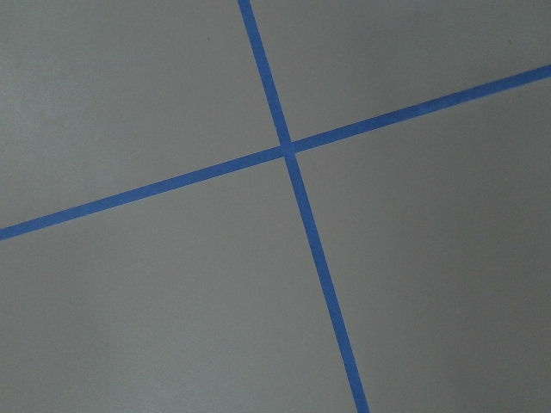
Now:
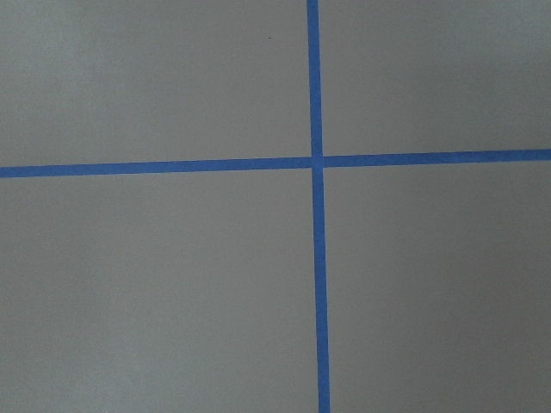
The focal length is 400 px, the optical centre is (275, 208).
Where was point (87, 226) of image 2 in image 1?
[79, 271]
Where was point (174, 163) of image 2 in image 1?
[147, 187]
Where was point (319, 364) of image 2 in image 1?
[341, 346]
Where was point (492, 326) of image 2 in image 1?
[501, 266]
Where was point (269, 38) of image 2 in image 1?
[208, 38]
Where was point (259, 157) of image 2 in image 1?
[229, 159]
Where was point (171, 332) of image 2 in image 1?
[189, 353]
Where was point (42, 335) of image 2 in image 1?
[64, 389]
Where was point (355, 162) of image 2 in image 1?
[324, 139]
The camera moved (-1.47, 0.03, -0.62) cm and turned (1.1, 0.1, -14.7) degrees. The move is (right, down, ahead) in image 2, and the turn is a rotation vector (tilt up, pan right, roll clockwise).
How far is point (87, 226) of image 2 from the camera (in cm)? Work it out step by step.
In image 1: (79, 271)
Lens distortion: small
Corrected for the turn = (79, 271) rotated by (-1.1, -0.1, 14.7) degrees = (67, 227)
Parallax in x = 67 - 87 = -20 px
Pixels from centre = 67 - 275 = -208 px
Depth = (focal length × move right - pixels from centre × move ahead) / parallax = (400 × (-1.47) - (-208) × (-0.62)) / (-20) = (-588 - 128.96) / (-20) = -716.96 / (-20) = 35.8 cm
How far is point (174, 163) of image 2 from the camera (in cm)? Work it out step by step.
In image 1: (147, 187)
Lens distortion: small
Corrected for the turn = (147, 187) rotated by (-1.1, -0.1, 14.7) degrees = (155, 163)
Parallax in x = 155 - 174 = -19 px
Pixels from centre = 155 - 275 = -120 px
Depth = (focal length × move right - pixels from centre × move ahead) / parallax = (400 × (-1.47) - (-120) × (-0.62)) / (-19) = (-588 - 74.4) / (-19) = -662.4 / (-19) = 34.9 cm
